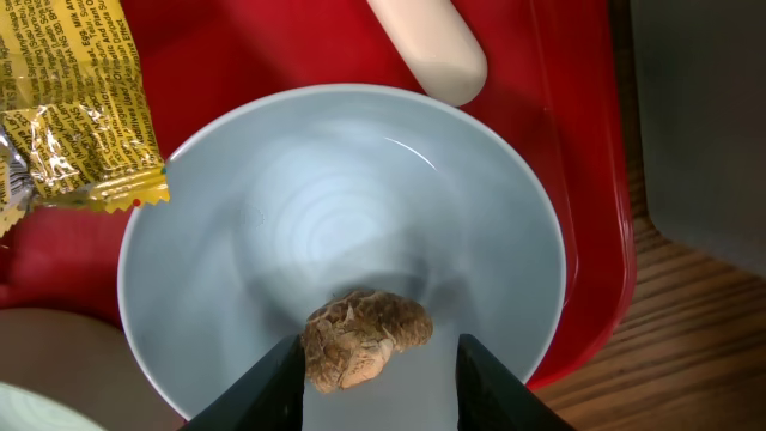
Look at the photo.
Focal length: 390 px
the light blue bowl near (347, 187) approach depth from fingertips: 6 cm
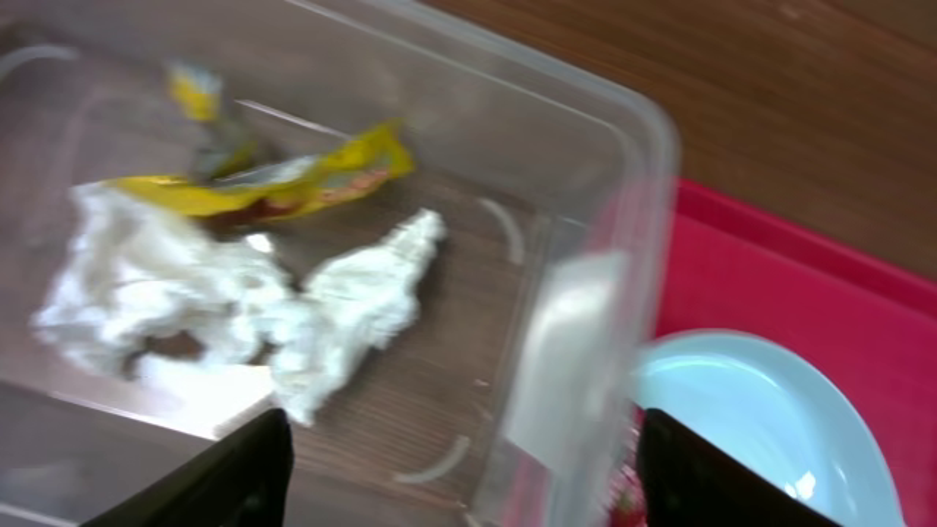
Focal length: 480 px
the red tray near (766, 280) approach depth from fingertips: 17 cm
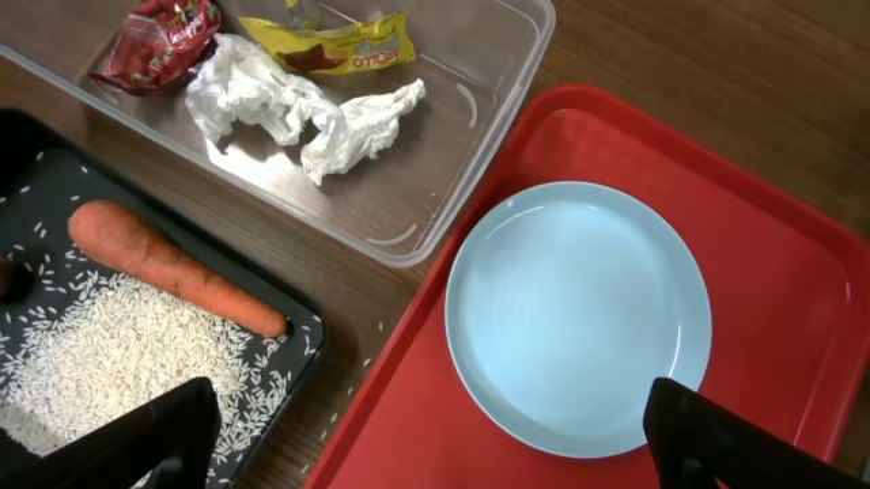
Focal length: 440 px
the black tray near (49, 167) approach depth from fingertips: 24 cm
